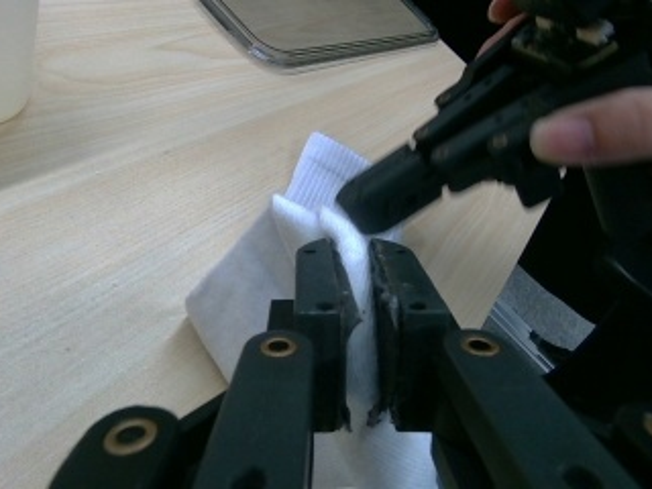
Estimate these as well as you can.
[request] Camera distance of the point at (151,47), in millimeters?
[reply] 262
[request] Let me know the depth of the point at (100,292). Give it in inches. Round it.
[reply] 7
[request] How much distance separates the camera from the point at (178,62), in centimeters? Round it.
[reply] 27
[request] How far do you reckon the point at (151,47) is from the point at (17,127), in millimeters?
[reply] 102
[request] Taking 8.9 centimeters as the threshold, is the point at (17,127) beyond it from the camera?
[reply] yes
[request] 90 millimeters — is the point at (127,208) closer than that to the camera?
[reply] no
